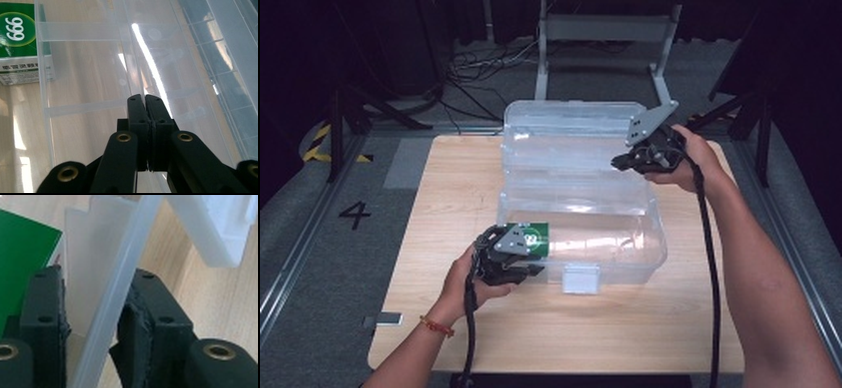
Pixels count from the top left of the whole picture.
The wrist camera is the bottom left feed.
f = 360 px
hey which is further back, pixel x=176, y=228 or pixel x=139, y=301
pixel x=176, y=228
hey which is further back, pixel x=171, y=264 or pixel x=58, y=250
pixel x=171, y=264
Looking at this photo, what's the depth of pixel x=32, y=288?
about 87 mm
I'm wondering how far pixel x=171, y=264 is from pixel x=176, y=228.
about 25 mm
